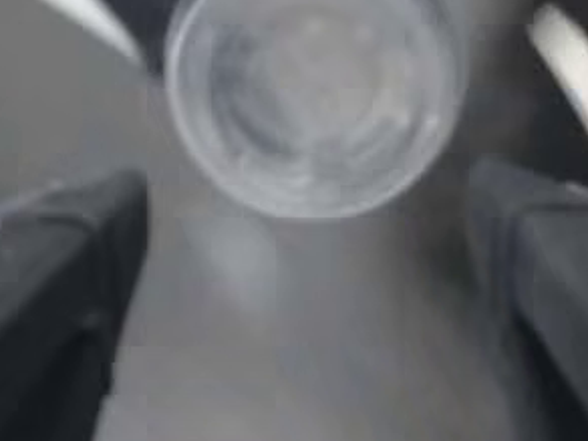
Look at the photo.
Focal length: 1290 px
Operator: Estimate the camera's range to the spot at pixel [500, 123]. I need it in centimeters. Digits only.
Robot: 31.7
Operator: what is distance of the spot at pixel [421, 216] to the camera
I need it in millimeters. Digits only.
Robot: 325
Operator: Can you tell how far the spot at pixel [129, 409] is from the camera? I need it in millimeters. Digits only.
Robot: 373
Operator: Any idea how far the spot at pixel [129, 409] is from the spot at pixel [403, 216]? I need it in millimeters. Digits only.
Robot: 104
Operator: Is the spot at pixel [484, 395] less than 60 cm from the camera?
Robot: Yes
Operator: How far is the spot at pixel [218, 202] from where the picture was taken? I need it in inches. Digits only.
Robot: 14.5
